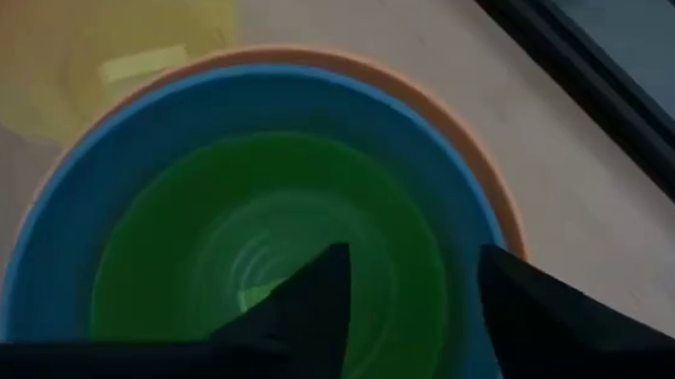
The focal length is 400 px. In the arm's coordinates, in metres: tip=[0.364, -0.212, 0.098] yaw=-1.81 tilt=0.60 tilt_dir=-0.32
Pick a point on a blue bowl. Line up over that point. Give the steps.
Blue bowl: pixel (85, 190)
Spot straight below the gripper: (386, 270)
Gap right in the image ≈ -0.099 m
Gap up in the image ≈ 0.022 m
Image right, in the arm's axes = (cos(yaw), sin(yaw)) = (cos(-1.81), sin(-1.81)) = (-0.237, -0.972)
Image up, in the arm's axes = (-sin(yaw), cos(yaw)) = (0.972, -0.237)
Move = gap right × image right + gap up × image up = -0.099 × (-0.237, -0.972) + 0.022 × (0.972, -0.237) = (0.045, 0.091) m
New position = tip + move = (0.364, -0.212) + (0.045, 0.091) = (0.409, -0.121) m
Length of the move = √(0.045² + 0.091²) = 0.102 m
Already lined up (within 0.02 m)? 0.102 ≥ 0.02, so no
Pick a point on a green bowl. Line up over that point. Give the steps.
Green bowl: pixel (270, 245)
Spot straight below the gripper: (386, 270)
Gap right in the image ≈ -0.052 m
Gap up in the image ≈ 0.011 m
Image right, in the arm's axes = (cos(yaw), sin(yaw)) = (cos(-1.81), sin(-1.81)) = (-0.237, -0.972)
Image up, in the arm's axes = (-sin(yaw), cos(yaw)) = (0.972, -0.237)
Move = gap right × image right + gap up × image up = -0.052 × (-0.237, -0.972) + 0.011 × (0.972, -0.237) = (0.023, 0.048) m
New position = tip + move = (0.364, -0.212) + (0.023, 0.048) = (0.387, -0.164) m
Length of the move = √(0.023² + 0.048²) = 0.053 m
Already lined up (within 0.02 m)? 0.053 ≥ 0.02, so no
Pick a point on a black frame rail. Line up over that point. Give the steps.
Black frame rail: pixel (615, 103)
Spot straight below the gripper: (386, 270)
Gap right in the image ≈ 0.124 m
Gap up in the image ≈ 0.089 m
Image right, in the arm's axes = (cos(yaw), sin(yaw)) = (cos(-1.81), sin(-1.81)) = (-0.237, -0.972)
Image up, in the arm's axes = (-sin(yaw), cos(yaw)) = (0.972, -0.237)
Move = gap right × image right + gap up × image up = 0.124 × (-0.237, -0.972) + 0.089 × (0.972, -0.237) = (0.057, -0.142) m
New position = tip + move = (0.364, -0.212) + (0.057, -0.142) = (0.421, -0.354) m
Length of the move = √(0.057² + (-0.142)²) = 0.153 m
Already lined up (within 0.02 m)? 0.153 ≥ 0.02, so no
